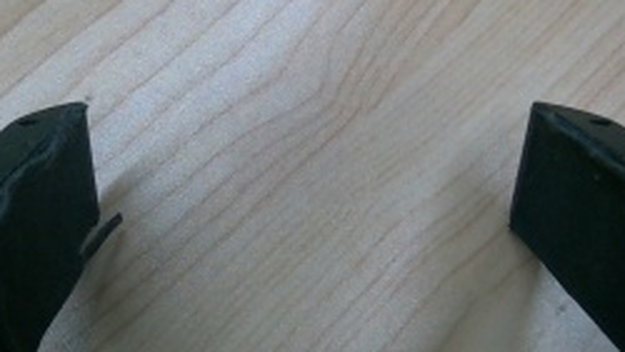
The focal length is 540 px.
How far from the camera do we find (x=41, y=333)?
0.070 m

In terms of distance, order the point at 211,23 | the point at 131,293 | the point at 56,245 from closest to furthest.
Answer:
the point at 56,245 → the point at 131,293 → the point at 211,23

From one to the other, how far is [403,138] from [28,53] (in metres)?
0.080

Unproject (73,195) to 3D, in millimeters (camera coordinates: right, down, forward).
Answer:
(-36, 3, 78)

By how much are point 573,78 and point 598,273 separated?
0.056 m

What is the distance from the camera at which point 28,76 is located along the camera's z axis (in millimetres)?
108

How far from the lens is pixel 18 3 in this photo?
0.373ft

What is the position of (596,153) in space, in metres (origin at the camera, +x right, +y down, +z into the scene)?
(0.037, -0.003, 0.075)

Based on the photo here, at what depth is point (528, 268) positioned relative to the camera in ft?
0.335

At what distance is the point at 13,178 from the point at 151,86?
0.158 feet

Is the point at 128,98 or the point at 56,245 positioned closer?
the point at 56,245

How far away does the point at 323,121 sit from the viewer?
110 mm

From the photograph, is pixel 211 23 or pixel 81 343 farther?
pixel 211 23

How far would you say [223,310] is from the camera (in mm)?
95

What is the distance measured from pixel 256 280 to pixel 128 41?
5.8 centimetres

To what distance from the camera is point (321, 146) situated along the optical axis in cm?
10.8

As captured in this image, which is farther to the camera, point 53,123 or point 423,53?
point 423,53

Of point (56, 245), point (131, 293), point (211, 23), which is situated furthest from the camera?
point (211, 23)

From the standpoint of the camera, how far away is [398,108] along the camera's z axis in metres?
0.112

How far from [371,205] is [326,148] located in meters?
0.014

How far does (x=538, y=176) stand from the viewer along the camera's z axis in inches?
3.39

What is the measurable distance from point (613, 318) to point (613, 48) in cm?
7.1

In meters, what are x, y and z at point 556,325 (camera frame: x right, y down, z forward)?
(0.042, 0.026, 0.099)
